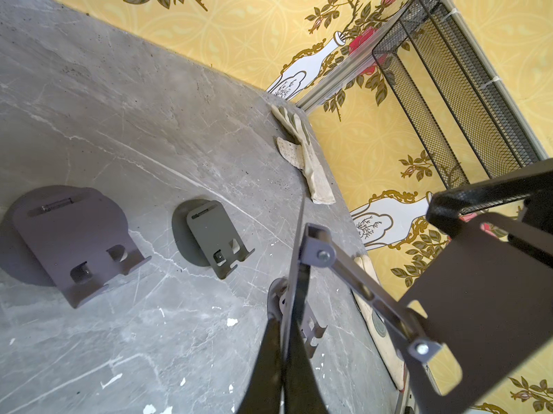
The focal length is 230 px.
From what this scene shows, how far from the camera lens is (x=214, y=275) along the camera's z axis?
284 millimetres

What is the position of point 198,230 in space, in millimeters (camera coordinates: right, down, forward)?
(-90, 26, 269)

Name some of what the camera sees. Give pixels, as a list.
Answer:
- squarish plate (481,287)

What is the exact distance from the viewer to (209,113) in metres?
0.392

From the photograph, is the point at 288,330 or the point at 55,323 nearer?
the point at 288,330

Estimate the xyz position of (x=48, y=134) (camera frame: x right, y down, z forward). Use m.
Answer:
(-0.211, -0.063, 0.213)

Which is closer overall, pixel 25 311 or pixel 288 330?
pixel 288 330

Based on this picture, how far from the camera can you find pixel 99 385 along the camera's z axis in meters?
0.178

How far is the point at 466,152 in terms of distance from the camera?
56.0 cm

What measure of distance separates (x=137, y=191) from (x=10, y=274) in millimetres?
112

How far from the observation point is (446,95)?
1.653 feet

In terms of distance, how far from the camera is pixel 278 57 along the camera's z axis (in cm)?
53.7

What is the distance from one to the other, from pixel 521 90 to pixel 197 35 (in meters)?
0.679

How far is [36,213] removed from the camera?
176mm

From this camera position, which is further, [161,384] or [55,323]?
[161,384]

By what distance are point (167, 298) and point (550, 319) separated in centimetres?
25.9

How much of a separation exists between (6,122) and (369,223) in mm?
732

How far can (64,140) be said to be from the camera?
0.722ft
